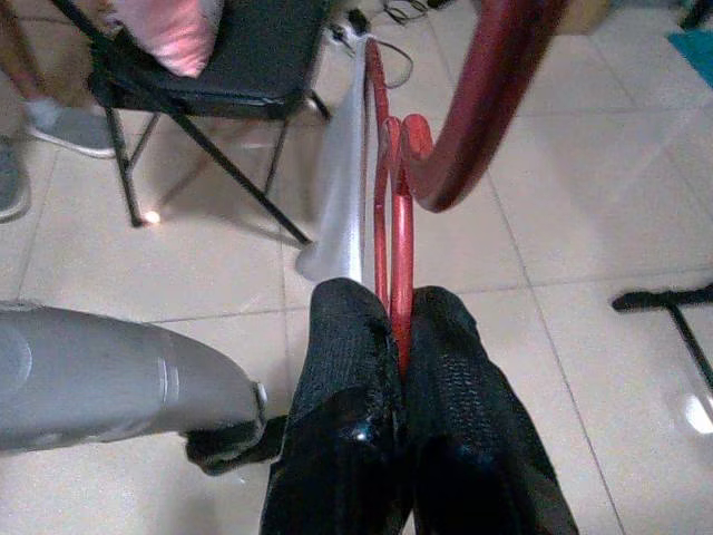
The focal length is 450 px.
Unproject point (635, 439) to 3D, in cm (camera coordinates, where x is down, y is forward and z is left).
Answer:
(32.7, 82.8, -51.5)

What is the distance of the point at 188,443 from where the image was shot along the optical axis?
18.33 inches

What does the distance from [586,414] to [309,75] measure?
817mm

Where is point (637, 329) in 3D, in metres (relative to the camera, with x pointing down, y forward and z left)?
(0.136, 0.932, -0.585)

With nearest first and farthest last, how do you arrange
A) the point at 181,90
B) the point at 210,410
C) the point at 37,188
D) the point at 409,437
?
the point at 409,437 < the point at 210,410 < the point at 181,90 < the point at 37,188

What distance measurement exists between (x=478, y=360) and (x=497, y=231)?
103.1cm

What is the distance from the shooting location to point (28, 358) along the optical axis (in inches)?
9.92

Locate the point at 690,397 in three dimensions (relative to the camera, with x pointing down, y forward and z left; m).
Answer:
(0.260, 0.871, -0.649)

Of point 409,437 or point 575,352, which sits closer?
point 409,437

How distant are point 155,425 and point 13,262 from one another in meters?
0.903

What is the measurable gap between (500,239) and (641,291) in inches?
12.17

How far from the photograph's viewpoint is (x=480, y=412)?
0.059 metres

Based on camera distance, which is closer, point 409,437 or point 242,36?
point 409,437

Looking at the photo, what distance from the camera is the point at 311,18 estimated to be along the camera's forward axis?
2.842 ft

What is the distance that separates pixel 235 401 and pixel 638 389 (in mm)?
803

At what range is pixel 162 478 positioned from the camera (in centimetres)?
77.8

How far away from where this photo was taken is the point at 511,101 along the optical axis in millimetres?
58

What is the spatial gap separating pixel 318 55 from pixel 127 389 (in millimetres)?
740

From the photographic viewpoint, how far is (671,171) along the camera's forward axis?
1165 mm

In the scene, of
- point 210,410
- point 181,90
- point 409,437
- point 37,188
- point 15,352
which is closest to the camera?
point 409,437

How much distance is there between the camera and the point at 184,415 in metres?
0.366

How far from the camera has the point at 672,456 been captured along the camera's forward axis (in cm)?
82.0

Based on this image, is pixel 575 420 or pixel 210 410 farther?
pixel 575 420
